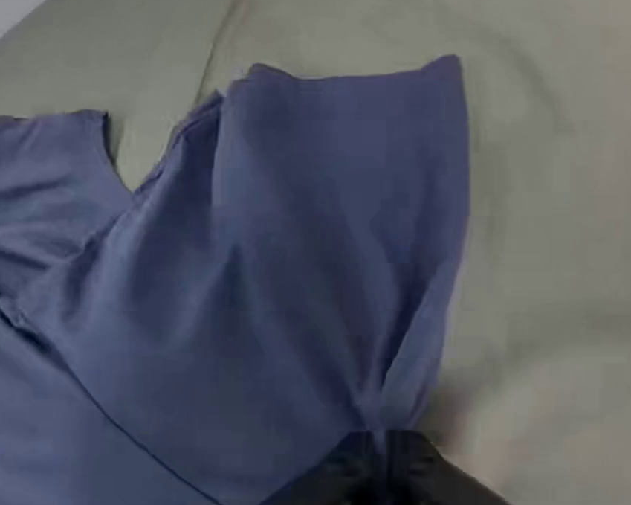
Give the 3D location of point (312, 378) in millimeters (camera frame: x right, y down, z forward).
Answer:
(-2, 40, 131)

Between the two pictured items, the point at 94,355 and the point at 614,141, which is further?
the point at 94,355

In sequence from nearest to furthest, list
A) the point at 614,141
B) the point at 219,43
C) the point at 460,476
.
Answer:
the point at 460,476 → the point at 614,141 → the point at 219,43

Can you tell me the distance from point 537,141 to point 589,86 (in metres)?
0.044

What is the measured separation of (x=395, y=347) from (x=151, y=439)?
95 millimetres

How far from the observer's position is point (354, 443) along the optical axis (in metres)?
0.100

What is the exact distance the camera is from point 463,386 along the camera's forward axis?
0.113 metres

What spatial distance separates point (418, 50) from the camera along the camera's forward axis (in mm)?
187

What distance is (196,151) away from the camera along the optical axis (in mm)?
189

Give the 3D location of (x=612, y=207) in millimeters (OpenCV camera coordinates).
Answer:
(102, -16, 121)

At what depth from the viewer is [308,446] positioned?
122mm

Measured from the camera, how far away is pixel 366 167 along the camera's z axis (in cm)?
15.8

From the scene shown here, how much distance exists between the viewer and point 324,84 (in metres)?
0.182

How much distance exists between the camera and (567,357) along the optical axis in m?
0.106

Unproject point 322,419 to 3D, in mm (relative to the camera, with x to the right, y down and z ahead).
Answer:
(1, 51, 124)

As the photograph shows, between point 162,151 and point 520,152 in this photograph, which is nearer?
point 520,152

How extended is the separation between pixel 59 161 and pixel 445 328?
0.252 m

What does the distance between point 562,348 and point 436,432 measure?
45 millimetres

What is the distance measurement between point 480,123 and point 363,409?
11.7 centimetres

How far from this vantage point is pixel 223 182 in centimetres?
17.0

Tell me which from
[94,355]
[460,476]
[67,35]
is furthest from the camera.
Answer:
[67,35]

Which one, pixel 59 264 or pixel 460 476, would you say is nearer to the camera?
pixel 460 476

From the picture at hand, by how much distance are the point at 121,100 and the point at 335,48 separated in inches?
5.85
